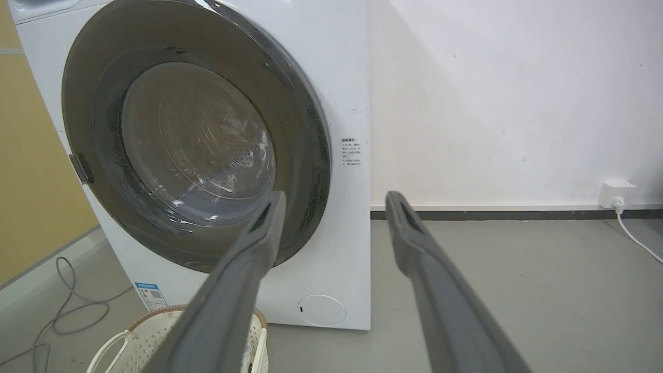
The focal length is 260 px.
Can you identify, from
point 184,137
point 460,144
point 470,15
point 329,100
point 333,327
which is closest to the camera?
point 329,100

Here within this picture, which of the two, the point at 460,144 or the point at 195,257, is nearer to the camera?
the point at 195,257

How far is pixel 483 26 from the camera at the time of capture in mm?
754

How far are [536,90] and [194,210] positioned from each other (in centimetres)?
106.8

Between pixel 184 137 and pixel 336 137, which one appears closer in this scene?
pixel 336 137

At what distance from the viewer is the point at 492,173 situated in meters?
0.938

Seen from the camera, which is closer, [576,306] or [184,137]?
[184,137]

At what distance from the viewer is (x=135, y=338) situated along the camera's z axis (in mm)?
518

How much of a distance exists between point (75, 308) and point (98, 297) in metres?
0.065

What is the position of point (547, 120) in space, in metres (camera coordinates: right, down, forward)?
(0.739, -0.217, 0.839)

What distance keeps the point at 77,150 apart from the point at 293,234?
438 mm

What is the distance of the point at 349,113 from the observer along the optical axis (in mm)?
394

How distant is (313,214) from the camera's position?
0.432 meters

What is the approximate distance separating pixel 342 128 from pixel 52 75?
1.772 feet

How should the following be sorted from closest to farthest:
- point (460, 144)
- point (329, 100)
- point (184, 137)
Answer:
point (329, 100) → point (184, 137) → point (460, 144)

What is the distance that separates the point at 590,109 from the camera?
0.804m

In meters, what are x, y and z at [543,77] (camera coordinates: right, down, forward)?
(0.683, -0.343, 0.787)

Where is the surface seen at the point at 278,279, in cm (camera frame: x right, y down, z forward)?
(-11.6, 21.4, 57.1)

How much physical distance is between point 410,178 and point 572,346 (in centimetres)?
64.2

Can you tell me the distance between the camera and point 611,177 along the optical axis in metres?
0.887

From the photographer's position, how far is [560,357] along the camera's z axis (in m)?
0.532

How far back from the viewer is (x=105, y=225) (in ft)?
1.877

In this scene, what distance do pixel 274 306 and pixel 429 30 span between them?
91.1 centimetres
